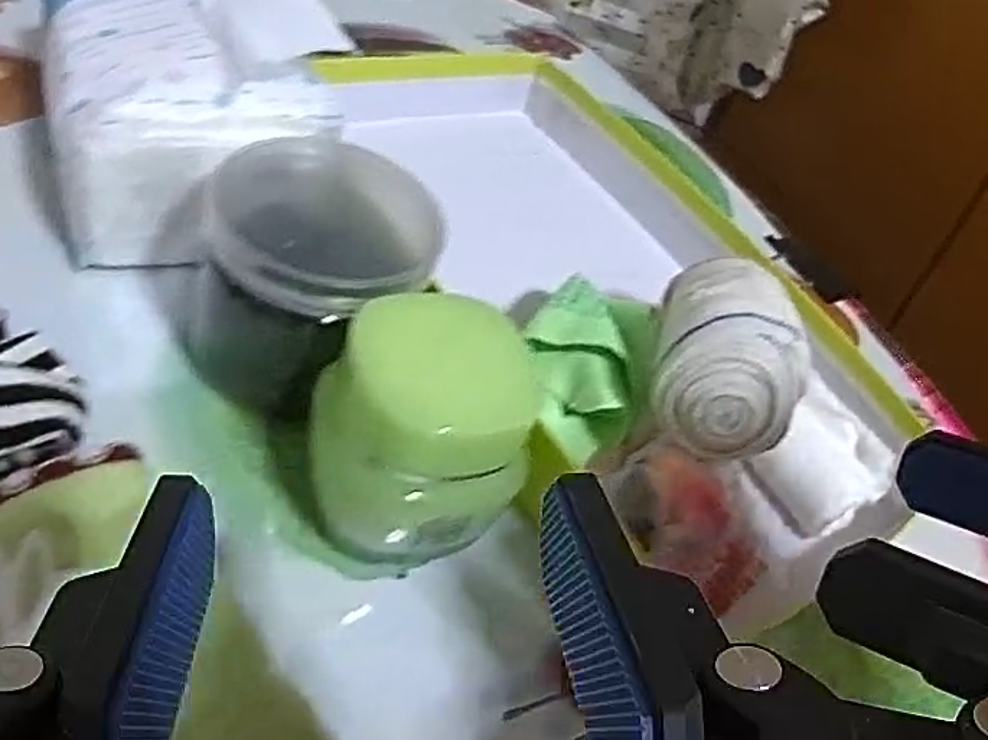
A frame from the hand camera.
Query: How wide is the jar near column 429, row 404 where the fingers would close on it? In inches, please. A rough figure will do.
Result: About 2in
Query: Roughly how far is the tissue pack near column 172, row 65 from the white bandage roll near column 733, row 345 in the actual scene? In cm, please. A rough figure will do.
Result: About 19cm
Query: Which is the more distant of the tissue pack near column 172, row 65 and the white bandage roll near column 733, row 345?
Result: The tissue pack
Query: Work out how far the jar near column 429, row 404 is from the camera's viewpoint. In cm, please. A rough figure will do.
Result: About 21cm
